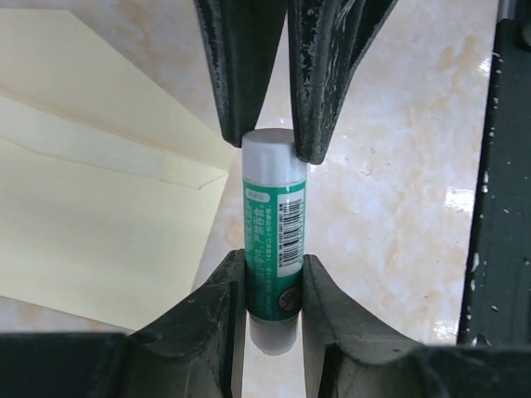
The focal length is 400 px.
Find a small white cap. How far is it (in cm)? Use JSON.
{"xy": [273, 334], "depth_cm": 13.4}
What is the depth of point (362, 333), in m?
0.077
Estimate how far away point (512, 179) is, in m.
0.322
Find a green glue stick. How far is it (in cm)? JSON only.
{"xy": [273, 167], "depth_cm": 11.1}
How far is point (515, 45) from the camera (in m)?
0.336
